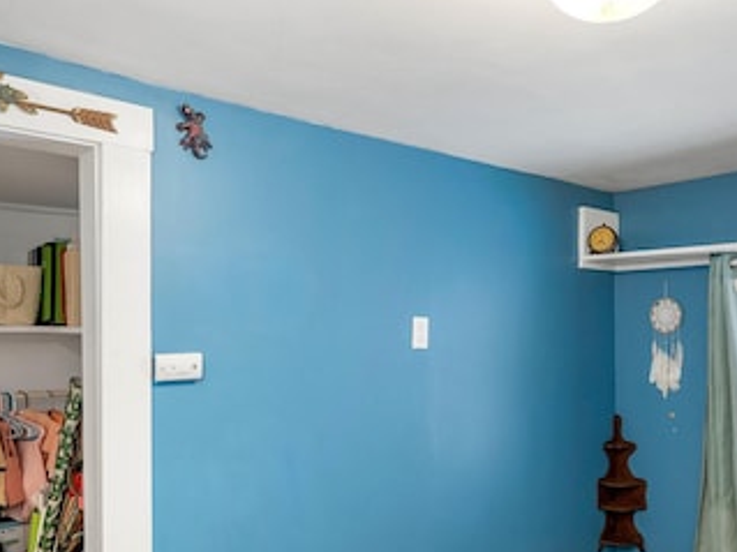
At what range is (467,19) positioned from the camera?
147 centimetres

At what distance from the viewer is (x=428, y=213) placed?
2561 mm

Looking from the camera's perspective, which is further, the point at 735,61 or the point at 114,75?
the point at 114,75

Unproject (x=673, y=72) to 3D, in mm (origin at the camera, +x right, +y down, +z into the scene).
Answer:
(866, -573, 1712)

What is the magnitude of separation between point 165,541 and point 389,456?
0.83 meters

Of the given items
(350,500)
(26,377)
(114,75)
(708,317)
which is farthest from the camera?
(26,377)

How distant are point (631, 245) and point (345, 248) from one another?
1.72m

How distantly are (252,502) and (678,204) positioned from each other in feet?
7.87

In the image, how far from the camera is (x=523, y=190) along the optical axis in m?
2.89

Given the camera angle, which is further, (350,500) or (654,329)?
(654,329)

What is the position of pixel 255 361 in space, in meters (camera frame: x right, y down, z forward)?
(-0.35, 0.28, 2.12)

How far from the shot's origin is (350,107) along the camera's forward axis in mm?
2108

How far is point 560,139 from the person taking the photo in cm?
239

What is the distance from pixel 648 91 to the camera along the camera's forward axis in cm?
186

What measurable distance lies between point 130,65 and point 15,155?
0.74m

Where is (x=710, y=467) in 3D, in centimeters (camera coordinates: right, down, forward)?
(160, 89, 272)

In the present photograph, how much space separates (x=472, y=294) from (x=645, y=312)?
42.6 inches

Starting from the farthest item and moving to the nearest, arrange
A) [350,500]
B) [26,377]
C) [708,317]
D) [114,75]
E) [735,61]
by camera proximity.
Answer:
[26,377] > [708,317] > [350,500] > [114,75] > [735,61]

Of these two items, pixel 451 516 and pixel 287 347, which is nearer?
pixel 287 347

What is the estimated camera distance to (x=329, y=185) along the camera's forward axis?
230 centimetres

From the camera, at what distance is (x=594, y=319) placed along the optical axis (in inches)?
125

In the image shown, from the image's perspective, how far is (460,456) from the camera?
2621 mm

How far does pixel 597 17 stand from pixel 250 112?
1315 mm
